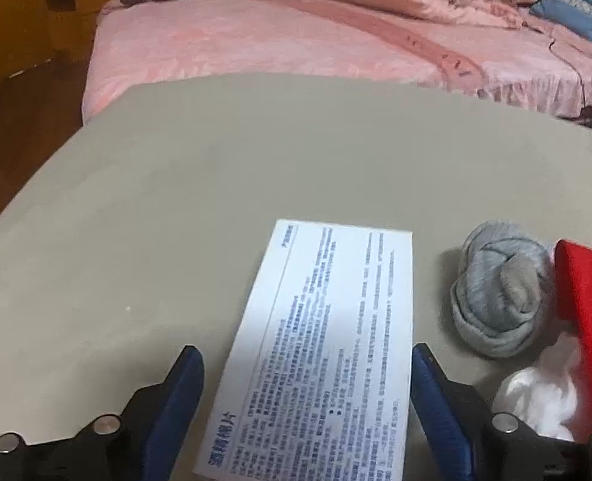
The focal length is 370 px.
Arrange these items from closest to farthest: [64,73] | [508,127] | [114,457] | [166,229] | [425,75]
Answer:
1. [114,457]
2. [166,229]
3. [508,127]
4. [425,75]
5. [64,73]

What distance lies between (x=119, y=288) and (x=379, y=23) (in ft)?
2.88

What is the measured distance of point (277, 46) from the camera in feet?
2.00

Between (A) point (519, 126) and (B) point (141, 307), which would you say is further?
(A) point (519, 126)

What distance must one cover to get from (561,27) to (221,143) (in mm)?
1654

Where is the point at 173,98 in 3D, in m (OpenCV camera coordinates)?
(-0.113, -0.132, 0.312)

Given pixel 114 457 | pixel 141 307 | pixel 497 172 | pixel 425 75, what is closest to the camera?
pixel 114 457

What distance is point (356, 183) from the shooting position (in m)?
0.22

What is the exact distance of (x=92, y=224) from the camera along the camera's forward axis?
19.2cm

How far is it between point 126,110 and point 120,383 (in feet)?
0.85

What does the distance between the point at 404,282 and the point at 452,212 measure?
4.05 inches

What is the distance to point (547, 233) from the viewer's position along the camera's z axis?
187 millimetres

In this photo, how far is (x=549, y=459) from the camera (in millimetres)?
52

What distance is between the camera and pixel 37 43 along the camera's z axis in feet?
7.52

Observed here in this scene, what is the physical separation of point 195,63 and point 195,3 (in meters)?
0.79

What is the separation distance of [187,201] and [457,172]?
17.1 cm

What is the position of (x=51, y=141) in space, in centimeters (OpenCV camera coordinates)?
(-115.9, -47.6, 143.6)

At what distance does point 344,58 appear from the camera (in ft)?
1.88

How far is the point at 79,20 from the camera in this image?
217.0 cm

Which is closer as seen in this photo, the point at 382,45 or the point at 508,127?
the point at 508,127

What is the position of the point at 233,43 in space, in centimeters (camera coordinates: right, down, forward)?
(-11.8, -37.2, 62.4)

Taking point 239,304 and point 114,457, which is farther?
point 239,304

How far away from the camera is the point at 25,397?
117 mm
